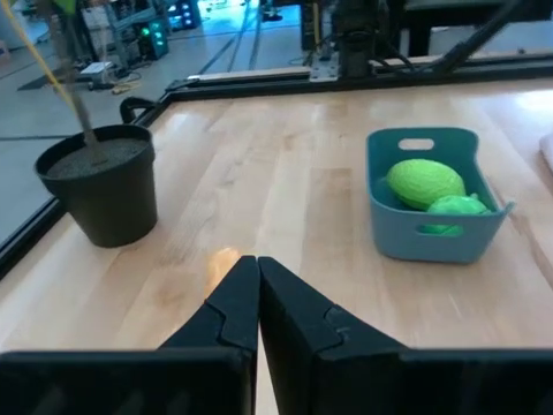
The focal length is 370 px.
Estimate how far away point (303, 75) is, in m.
0.741
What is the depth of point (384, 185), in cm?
40.5
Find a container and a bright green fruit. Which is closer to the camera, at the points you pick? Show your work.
Container: pixel (448, 144), depth: about 38.6 cm
Bright green fruit: pixel (423, 180), depth: about 34.4 cm
Depths: 34.4 < 38.6
Answer: bright green fruit
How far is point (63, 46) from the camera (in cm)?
32.9
